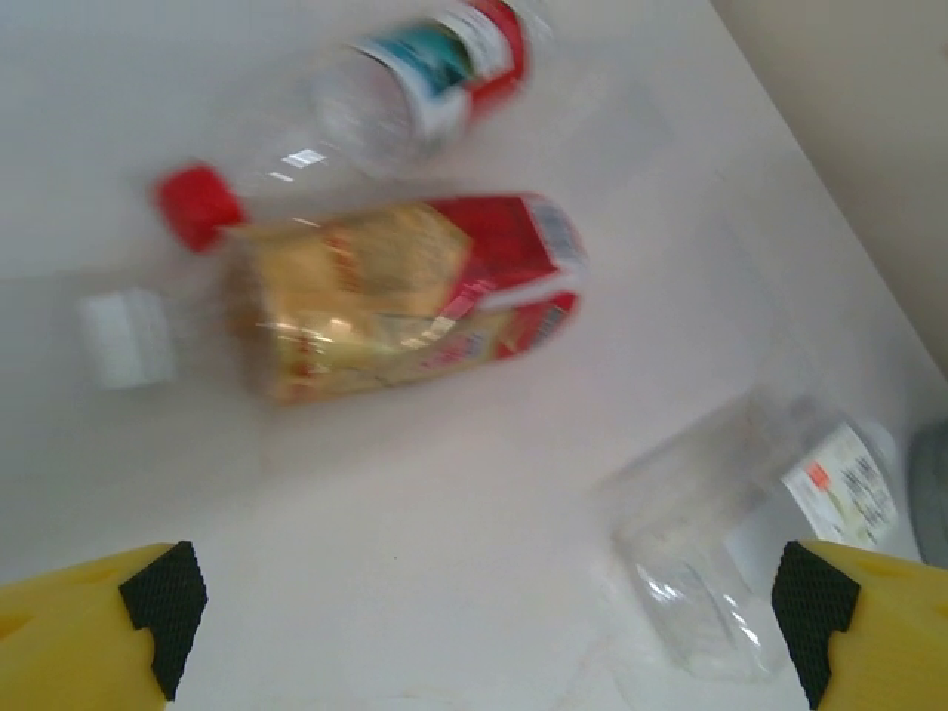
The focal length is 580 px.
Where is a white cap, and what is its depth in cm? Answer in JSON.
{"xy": [126, 329], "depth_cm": 17.2}
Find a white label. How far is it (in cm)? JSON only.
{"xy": [837, 485], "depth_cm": 28.9}
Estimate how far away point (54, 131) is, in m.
0.232
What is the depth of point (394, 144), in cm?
25.1
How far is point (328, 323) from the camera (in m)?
0.191
